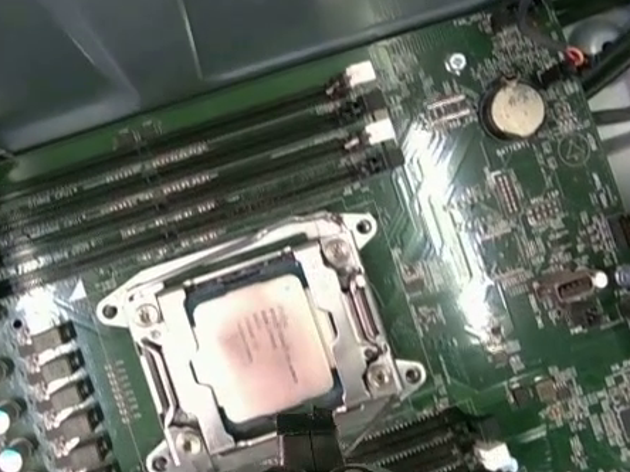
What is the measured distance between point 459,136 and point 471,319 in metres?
0.07

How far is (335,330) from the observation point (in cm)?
19.6

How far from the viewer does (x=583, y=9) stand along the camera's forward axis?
0.23 meters

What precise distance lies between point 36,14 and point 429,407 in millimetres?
174

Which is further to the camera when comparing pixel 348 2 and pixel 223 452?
pixel 223 452

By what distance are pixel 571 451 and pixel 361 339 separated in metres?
0.09

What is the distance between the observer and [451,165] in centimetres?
20.8

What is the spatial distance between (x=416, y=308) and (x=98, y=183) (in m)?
0.12

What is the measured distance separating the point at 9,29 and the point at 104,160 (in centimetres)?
8.1

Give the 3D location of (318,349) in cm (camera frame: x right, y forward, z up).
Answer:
(0.1, 19.4, -3.9)

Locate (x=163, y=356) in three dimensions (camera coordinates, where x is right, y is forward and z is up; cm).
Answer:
(-5.2, 19.0, -4.1)

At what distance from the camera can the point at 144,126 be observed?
0.19m

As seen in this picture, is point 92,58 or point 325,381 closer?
point 92,58

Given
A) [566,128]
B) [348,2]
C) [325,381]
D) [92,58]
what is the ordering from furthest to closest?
[566,128] > [325,381] > [348,2] > [92,58]

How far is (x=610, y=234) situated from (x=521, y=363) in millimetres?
59

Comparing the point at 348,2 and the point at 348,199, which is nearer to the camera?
the point at 348,2

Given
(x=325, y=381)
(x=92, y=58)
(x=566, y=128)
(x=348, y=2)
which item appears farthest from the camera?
(x=566, y=128)

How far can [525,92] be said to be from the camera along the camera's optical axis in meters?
0.21

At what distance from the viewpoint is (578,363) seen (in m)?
0.21

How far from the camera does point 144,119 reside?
0.638ft

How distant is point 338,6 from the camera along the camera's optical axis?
163 mm

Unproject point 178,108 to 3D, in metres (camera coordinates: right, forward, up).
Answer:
(-0.049, 0.195, 0.045)

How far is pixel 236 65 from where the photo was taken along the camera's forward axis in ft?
0.61
